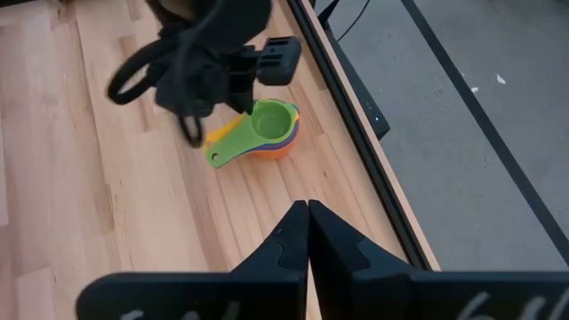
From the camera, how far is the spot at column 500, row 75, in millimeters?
Looks like 1587 millimeters.
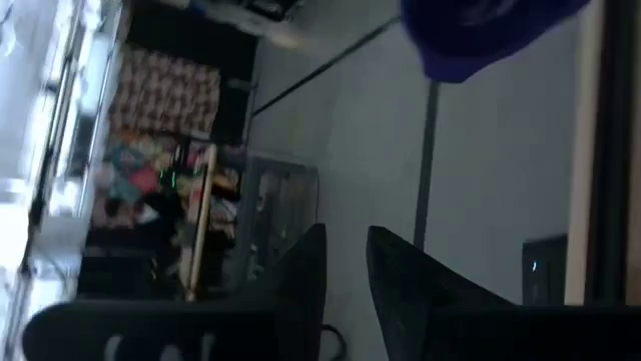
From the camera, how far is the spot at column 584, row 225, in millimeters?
Looks like 277 millimeters.
